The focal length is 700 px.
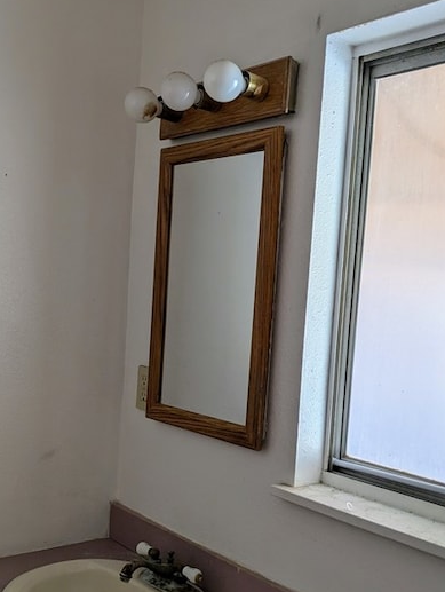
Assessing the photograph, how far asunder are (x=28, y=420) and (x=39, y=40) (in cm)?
96

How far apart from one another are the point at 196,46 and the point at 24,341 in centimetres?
86

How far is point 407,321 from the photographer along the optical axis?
1.41m

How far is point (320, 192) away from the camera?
1477 millimetres

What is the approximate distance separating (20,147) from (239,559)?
44.6 inches

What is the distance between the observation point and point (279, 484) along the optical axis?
148 cm

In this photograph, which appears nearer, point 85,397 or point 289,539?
point 289,539

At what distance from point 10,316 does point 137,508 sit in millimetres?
619

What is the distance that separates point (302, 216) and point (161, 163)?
52 cm

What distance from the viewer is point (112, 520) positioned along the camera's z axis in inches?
76.7

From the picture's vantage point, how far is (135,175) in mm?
1975

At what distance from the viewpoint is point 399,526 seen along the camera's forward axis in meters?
1.24

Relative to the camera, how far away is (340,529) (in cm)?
133

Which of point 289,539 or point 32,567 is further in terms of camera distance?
point 32,567

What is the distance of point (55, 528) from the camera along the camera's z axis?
6.11 feet

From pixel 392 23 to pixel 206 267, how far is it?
2.21 feet

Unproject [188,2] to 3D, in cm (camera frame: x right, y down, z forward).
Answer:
(-9, -74, 184)

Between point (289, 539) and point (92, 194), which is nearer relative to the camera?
point (289, 539)

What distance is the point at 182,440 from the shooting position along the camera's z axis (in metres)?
1.75

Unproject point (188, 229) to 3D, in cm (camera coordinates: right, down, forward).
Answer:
(-9, -16, 177)

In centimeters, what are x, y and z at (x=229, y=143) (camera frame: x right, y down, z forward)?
(2, -35, 165)
